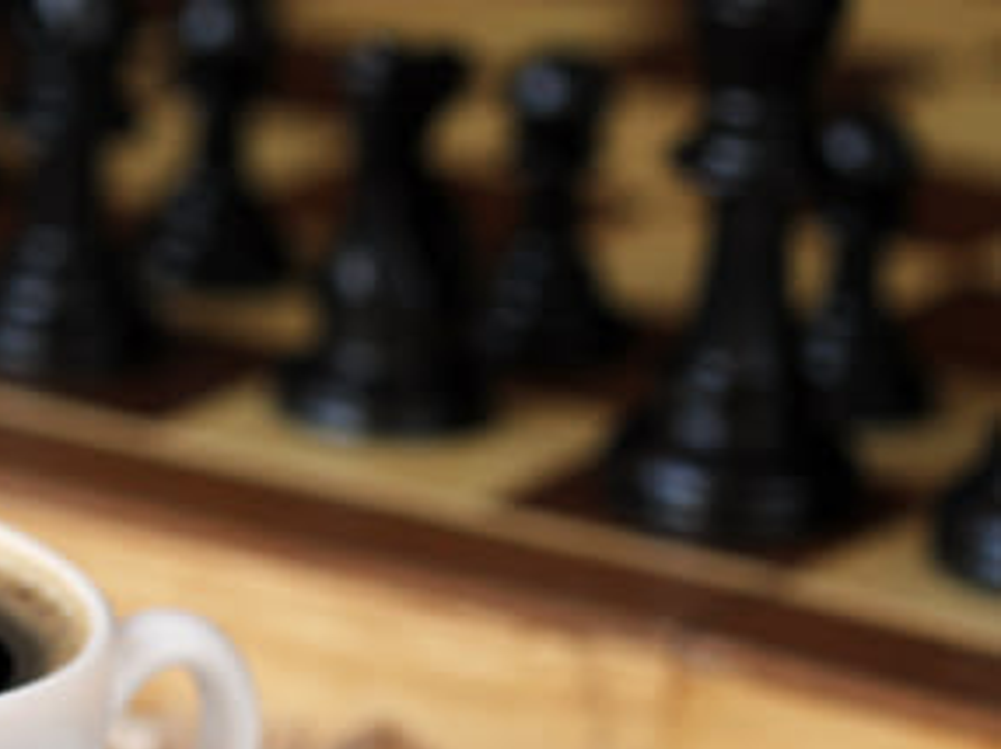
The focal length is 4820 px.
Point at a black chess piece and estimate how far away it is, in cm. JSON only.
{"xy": [393, 271], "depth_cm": 67.6}
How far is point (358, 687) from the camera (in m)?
0.615
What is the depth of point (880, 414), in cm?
69.0
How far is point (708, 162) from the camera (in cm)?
62.3
